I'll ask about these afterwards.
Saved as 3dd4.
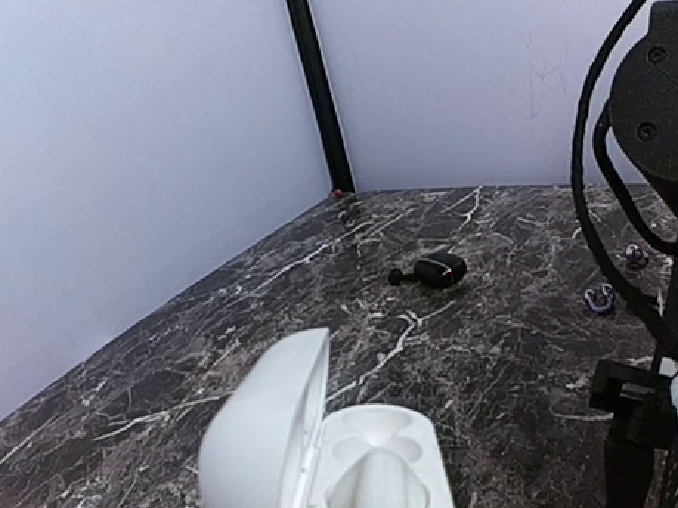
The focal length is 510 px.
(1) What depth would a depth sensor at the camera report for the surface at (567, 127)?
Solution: 0.734 m
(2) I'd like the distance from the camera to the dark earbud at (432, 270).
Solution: 0.509 m
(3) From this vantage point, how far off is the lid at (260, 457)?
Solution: 0.062 m
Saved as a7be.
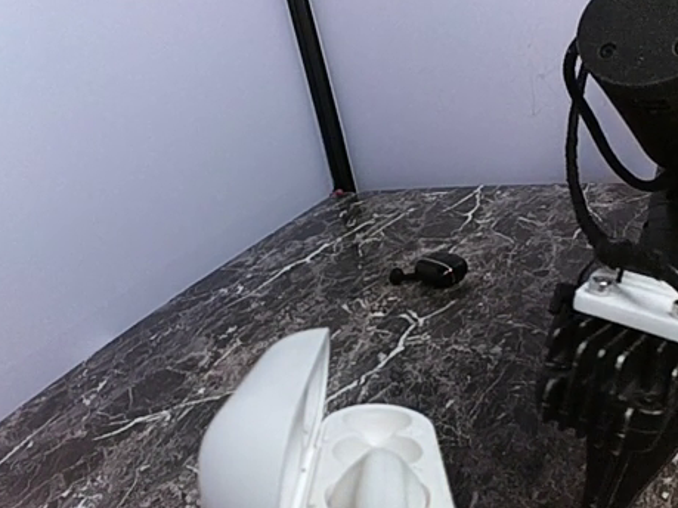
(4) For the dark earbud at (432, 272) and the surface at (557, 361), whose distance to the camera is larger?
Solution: the dark earbud at (432, 272)
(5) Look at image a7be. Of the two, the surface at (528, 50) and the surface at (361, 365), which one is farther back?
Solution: the surface at (528, 50)
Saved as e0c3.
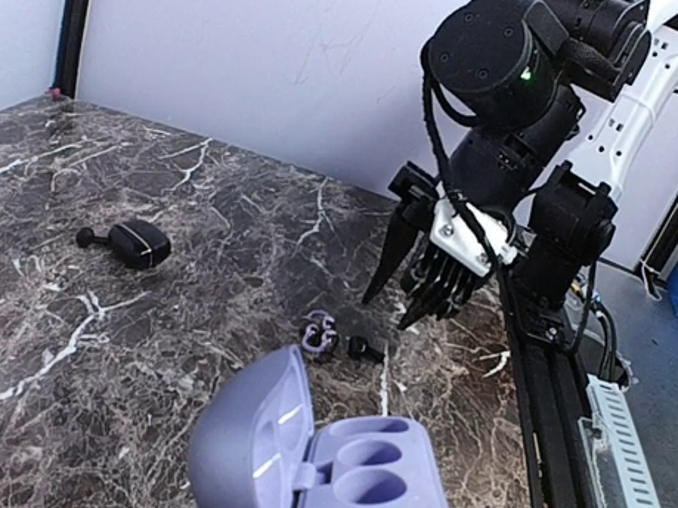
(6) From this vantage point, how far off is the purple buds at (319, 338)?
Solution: 0.383 m
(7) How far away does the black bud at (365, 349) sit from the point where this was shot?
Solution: 0.386 m
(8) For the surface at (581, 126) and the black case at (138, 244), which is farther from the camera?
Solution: the surface at (581, 126)
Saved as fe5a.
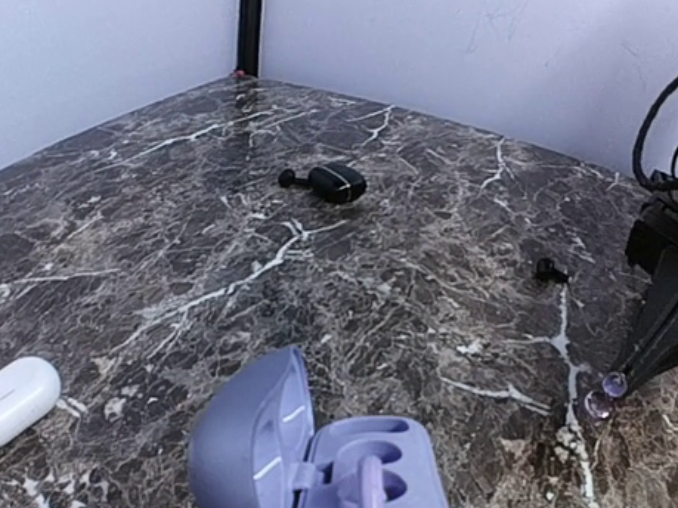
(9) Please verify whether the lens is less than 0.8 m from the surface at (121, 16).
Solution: yes
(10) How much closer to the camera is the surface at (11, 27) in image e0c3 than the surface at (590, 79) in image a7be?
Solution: 0.102 m
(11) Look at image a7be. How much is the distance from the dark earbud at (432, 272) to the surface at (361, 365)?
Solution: 0.140 m
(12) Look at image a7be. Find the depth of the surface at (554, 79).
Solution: 0.713 m
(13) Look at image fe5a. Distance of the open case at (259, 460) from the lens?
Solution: 0.073 m
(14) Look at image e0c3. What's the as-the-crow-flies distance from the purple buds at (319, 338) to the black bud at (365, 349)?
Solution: 0.036 m
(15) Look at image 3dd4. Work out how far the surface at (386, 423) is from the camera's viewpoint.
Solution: 0.100 m
